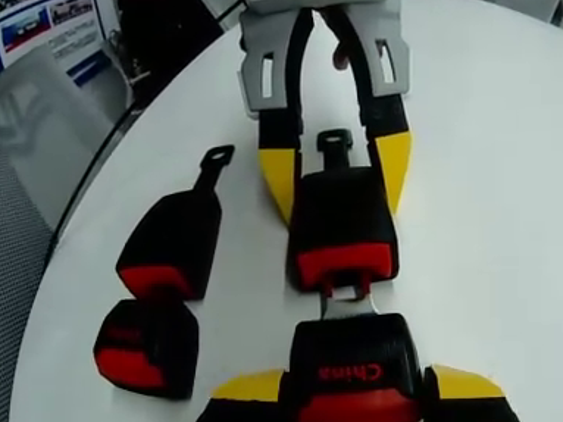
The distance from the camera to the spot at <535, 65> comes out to 353 millimetres.
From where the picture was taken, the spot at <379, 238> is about 134 millimetres away.
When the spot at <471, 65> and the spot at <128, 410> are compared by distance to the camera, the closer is the spot at <128, 410>.
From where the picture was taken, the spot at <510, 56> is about 382 millimetres away.
